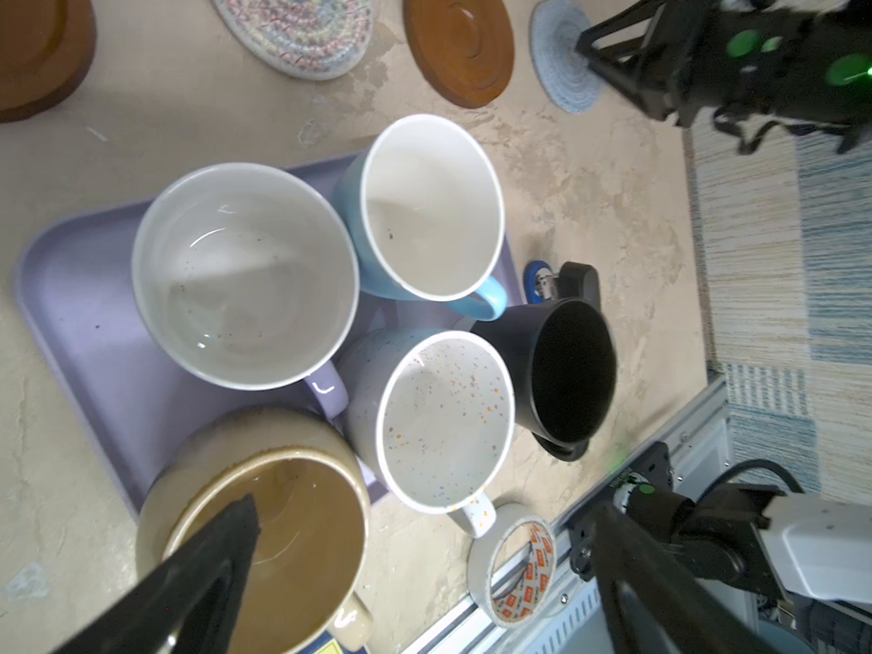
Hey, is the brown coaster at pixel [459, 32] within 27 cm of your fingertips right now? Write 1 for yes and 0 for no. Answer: 0
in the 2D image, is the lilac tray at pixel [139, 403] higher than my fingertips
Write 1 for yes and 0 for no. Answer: 1.
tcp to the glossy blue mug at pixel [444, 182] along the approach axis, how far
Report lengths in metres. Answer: 0.164 m.
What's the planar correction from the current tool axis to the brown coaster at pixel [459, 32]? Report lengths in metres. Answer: Right by 0.036 m and up by 0.149 m.
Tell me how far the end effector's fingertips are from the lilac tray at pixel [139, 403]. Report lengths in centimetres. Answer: 18.7 cm.
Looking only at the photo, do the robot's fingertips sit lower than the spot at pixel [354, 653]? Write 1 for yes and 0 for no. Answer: 0.
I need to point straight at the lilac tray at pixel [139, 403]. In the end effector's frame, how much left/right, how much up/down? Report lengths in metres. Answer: Left by 0.153 m and down by 0.042 m.
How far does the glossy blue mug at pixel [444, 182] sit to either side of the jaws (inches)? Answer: Right by 0.6 in.
